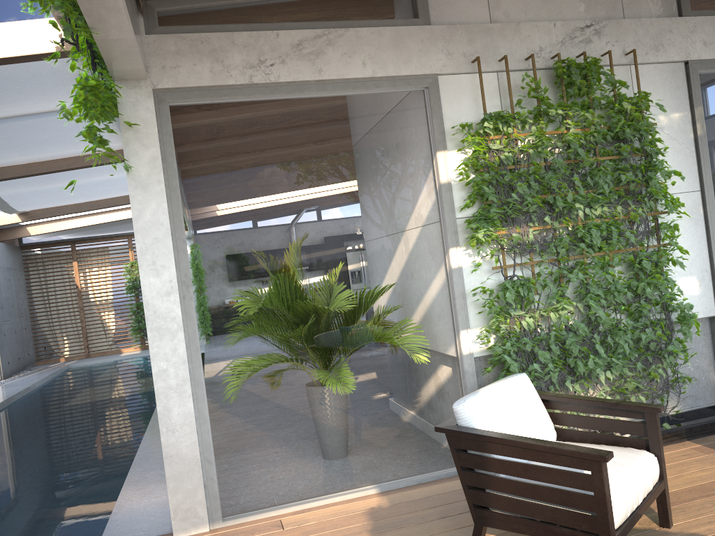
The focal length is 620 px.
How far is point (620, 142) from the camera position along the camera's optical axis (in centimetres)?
430

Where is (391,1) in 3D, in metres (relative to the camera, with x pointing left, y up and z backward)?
(-0.22, 1.77, -4.11)

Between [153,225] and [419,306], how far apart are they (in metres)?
1.74

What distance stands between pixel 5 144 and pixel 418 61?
18.5 ft

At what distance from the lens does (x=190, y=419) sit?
3.67 meters

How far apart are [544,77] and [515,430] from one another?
2.56 metres

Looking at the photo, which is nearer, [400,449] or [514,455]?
[514,455]

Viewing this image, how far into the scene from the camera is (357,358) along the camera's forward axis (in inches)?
157

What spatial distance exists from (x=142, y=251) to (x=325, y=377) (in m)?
1.36

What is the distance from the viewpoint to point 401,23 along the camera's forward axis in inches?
161

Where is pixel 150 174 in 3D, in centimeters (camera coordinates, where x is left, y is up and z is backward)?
(122, 55, -366)

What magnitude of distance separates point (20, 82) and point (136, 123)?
108 inches

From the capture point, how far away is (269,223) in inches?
152

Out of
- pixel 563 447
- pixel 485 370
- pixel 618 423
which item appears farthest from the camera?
pixel 485 370

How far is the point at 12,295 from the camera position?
14632 millimetres

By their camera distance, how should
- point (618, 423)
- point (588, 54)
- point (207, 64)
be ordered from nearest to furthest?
point (618, 423) → point (207, 64) → point (588, 54)

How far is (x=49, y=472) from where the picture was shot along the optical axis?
18.9ft

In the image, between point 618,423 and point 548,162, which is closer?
point 618,423

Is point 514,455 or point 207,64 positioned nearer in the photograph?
point 514,455

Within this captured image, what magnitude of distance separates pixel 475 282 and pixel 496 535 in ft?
5.33

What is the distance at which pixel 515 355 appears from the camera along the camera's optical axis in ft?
13.2

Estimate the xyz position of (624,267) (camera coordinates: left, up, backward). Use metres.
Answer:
(-1.92, 0.00, -4.44)

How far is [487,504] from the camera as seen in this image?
2.81 metres
